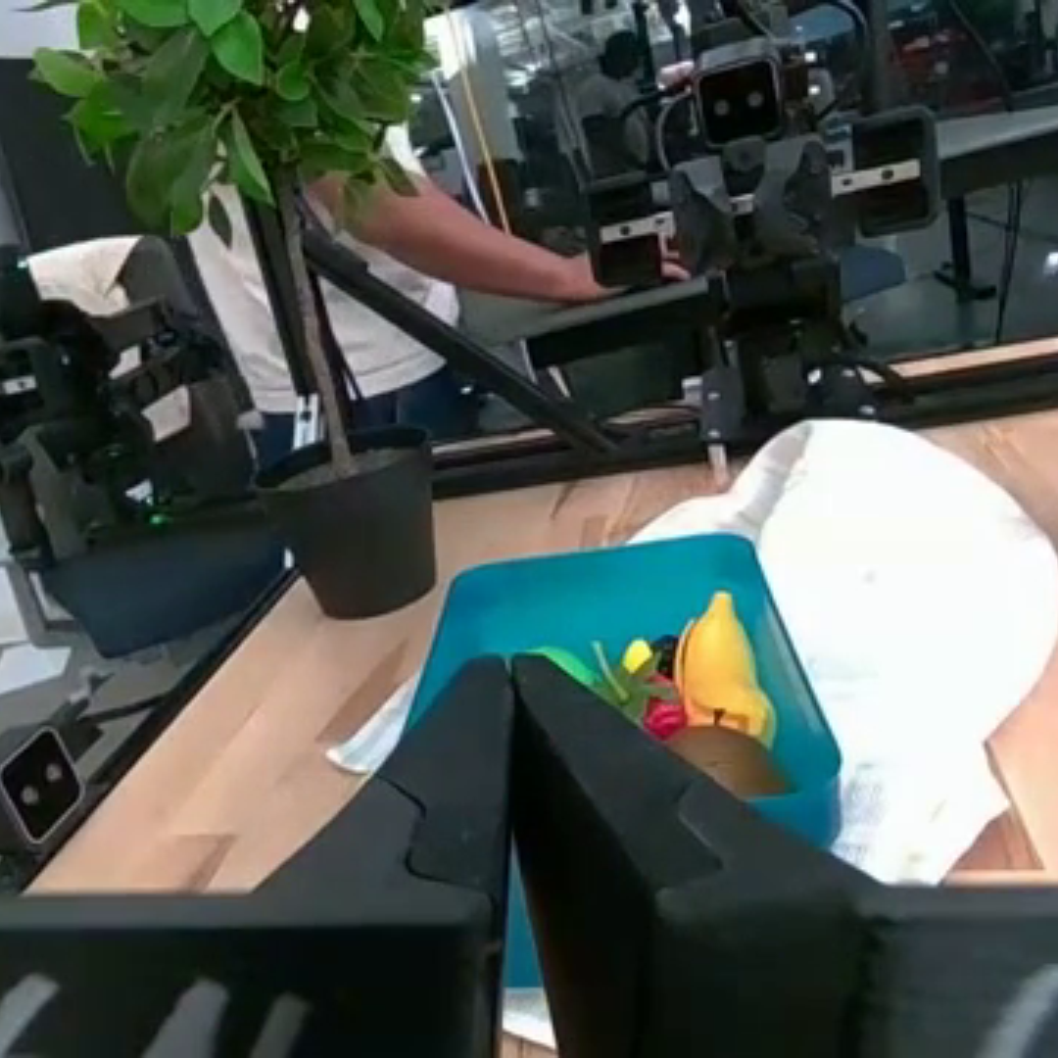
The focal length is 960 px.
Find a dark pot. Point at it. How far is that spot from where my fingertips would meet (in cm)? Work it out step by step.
Where the fingertips would meet: at (521, 695), depth ≈ 10.9 cm
Dark pot: at (354, 524), depth ≈ 59.0 cm
Ahead = object depth − fingertip depth = 59.0 − 10.9 = 48.1 cm
Right of the fingertips ≈ -5.6 cm
Down from the fingertips ≈ -2.3 cm
Distance = √(ahead² + right² + down²) = √(48.1² + (-5.6)² + (-2.3)²) = 48.5 cm
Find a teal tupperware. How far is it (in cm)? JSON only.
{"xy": [606, 598], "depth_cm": 42.1}
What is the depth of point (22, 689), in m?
2.85
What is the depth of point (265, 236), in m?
0.59
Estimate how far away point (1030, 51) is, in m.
3.36
